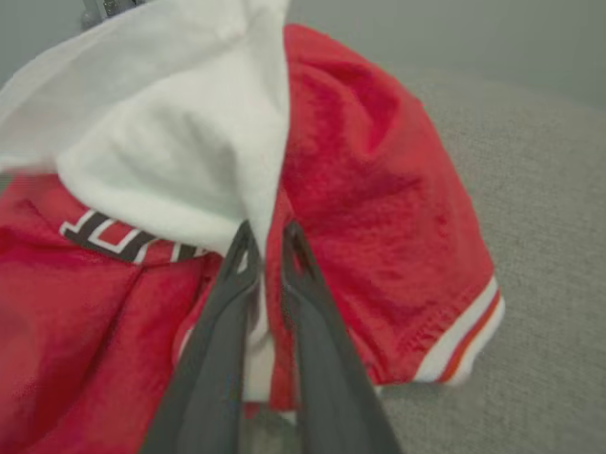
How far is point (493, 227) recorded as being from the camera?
173 mm

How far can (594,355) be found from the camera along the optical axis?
0.138 m

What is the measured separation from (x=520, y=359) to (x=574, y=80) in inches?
20.97

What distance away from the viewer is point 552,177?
196mm

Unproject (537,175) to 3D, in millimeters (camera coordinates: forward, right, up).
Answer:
(196, 125, 28)

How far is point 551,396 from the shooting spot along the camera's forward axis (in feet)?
0.424

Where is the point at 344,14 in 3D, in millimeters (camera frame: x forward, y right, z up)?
(545, 68, 344)

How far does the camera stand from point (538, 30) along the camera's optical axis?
0.472 metres

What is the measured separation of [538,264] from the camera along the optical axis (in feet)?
0.530

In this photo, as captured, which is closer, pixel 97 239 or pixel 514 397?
pixel 97 239

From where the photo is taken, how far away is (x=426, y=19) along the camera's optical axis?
1.677ft

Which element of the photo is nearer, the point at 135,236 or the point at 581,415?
the point at 135,236

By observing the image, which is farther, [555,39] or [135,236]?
[555,39]

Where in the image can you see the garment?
[371, 181]

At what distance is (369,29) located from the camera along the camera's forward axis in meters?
0.548

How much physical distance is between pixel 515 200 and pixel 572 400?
0.093m

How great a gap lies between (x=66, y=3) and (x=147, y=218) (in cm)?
67.6

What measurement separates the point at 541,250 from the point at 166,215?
16.3cm
